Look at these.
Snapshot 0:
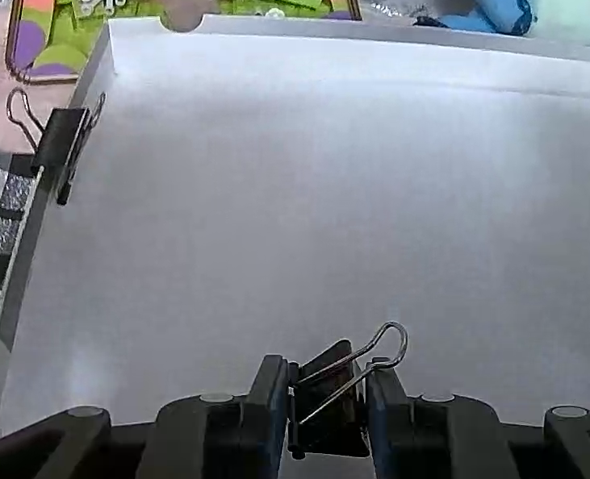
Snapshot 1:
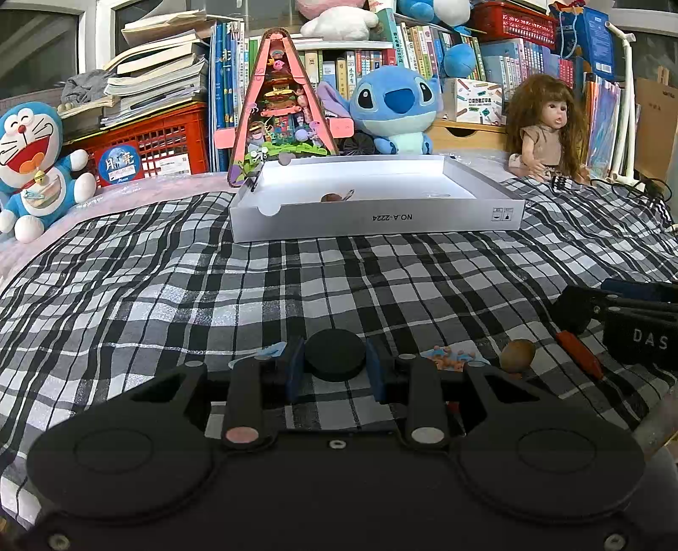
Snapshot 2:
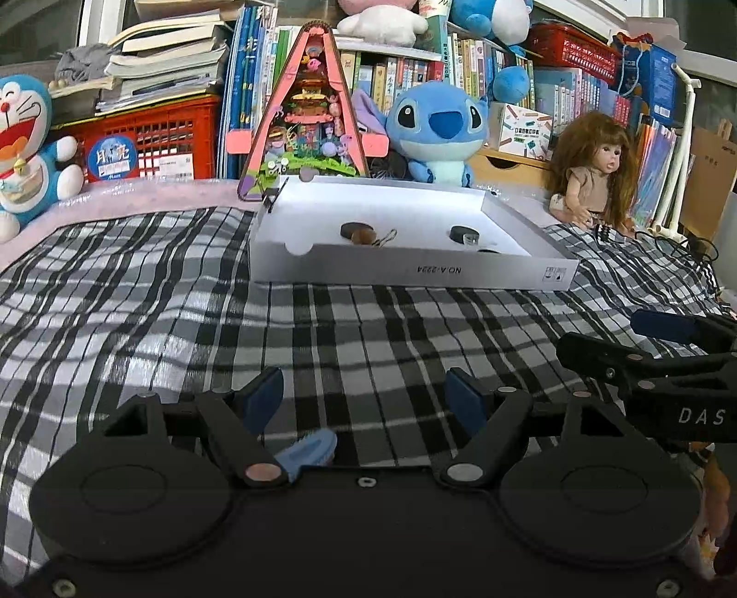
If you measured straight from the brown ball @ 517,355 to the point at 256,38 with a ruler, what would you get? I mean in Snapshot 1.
The 3D distance between the brown ball @ 517,355 and the point at 256,38 comes to 32.0 inches.

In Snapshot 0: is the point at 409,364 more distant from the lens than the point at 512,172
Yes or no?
no

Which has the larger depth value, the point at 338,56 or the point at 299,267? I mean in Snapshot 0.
Seen from the camera, of the point at 338,56 and the point at 299,267 the further one is the point at 338,56.

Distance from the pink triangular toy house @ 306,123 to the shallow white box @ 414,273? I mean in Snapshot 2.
The real-world distance between the shallow white box @ 414,273 and the pink triangular toy house @ 306,123 is approximately 11.0 inches.

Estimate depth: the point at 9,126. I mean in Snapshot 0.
The depth at the point at 9,126 is 10.2 inches.

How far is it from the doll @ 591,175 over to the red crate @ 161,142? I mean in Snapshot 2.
The doll @ 591,175 and the red crate @ 161,142 are 29.3 inches apart.

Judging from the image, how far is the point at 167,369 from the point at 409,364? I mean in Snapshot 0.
The real-world distance between the point at 167,369 and the point at 409,364 is approximately 3.1 inches.

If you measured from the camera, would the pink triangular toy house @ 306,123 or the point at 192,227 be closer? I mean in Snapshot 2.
Comparing how far the pink triangular toy house @ 306,123 and the point at 192,227 are from the camera, the nearer is the point at 192,227.

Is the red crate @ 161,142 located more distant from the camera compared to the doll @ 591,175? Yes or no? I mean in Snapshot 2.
no

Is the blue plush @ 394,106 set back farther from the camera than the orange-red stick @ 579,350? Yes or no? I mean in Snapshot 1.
yes

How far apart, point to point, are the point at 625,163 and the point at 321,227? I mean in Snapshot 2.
The Euclidean distance from the point at 625,163 to the point at 321,227 measures 22.7 inches.

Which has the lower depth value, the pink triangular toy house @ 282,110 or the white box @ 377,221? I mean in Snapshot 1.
Between the pink triangular toy house @ 282,110 and the white box @ 377,221, the one closer to the camera is the white box.

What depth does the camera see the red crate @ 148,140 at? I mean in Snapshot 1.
The depth of the red crate @ 148,140 is 19.0 inches.

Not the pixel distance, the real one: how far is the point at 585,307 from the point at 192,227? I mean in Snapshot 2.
A string stretched from the point at 585,307 to the point at 192,227 would measure 15.7 inches.

